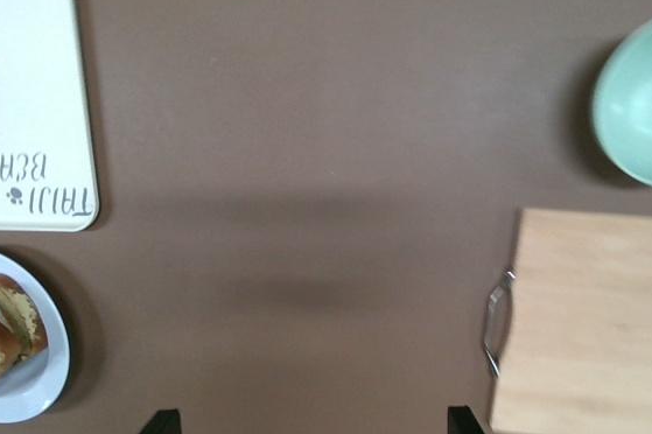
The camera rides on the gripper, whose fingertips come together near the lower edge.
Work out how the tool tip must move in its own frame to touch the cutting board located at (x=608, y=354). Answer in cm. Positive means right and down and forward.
[+27.3, +7.5, +26.9]
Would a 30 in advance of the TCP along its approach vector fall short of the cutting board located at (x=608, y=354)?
No
